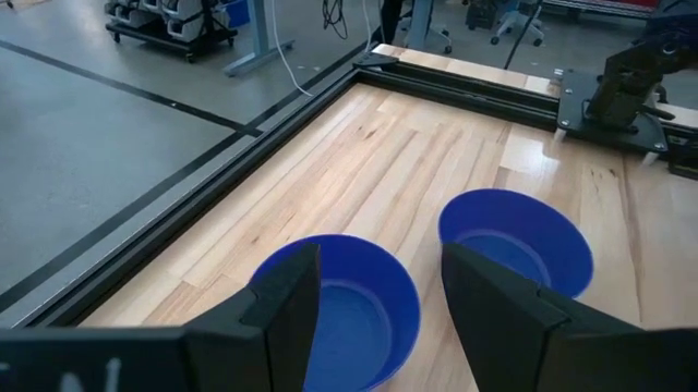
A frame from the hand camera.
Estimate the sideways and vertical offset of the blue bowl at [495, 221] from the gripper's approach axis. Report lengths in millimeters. 126mm to the right, 79mm down
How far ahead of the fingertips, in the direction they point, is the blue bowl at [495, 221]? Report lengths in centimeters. 21.3cm
